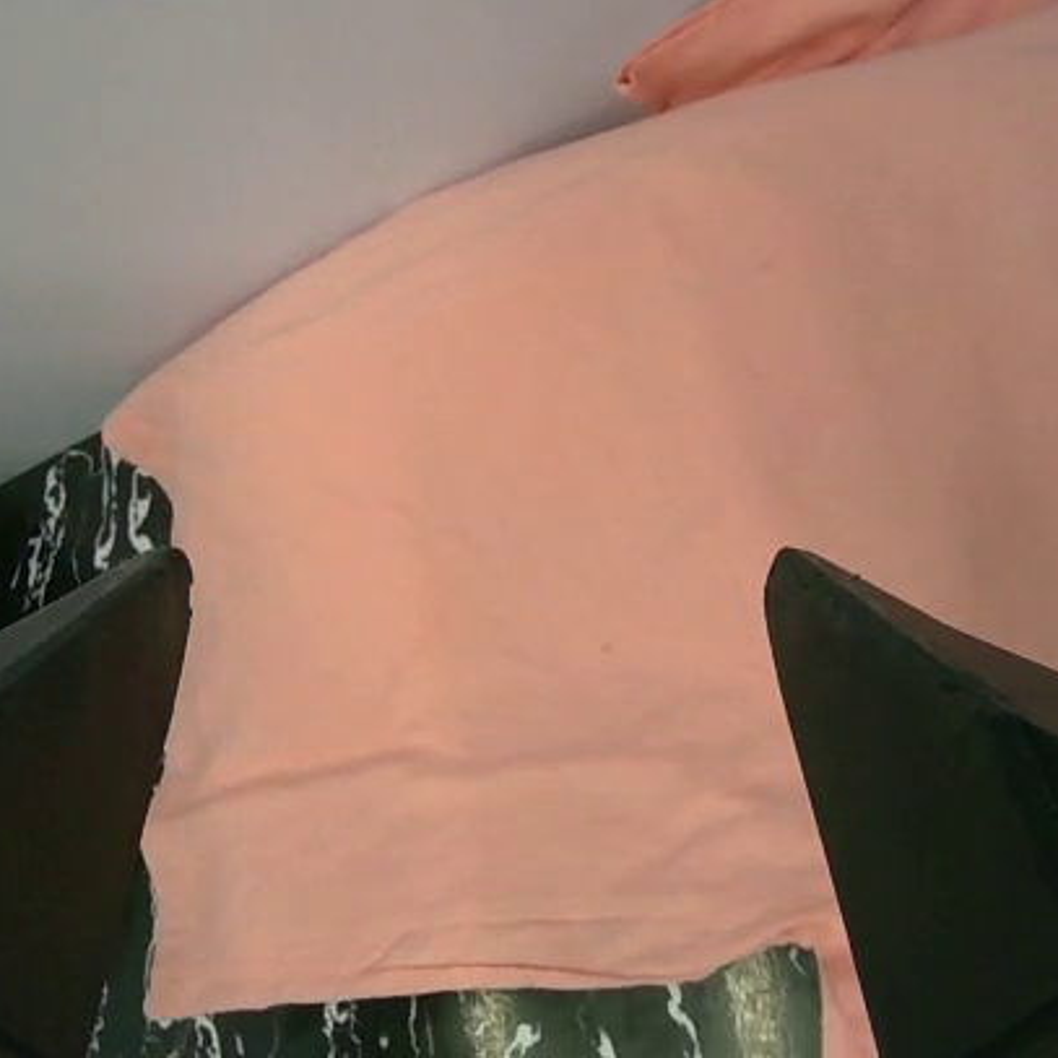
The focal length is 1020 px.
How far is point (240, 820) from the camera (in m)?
0.580
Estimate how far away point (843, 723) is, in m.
0.120
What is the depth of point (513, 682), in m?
0.498
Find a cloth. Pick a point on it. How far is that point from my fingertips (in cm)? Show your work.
Where the fingertips would meet: pixel (473, 578), depth: about 14.9 cm
Cloth: pixel (934, 305), depth: about 41.9 cm
Forward = object depth - fingertip depth = 41.9 - 14.9 = 27.0 cm
Right of the fingertips: about 18.7 cm
Down from the fingertips: about -7.7 cm
Distance = sqrt(forward^2 + right^2 + down^2) = sqrt(27.0^2 + 18.7^2 + (-7.7)^2) = 33.7 cm
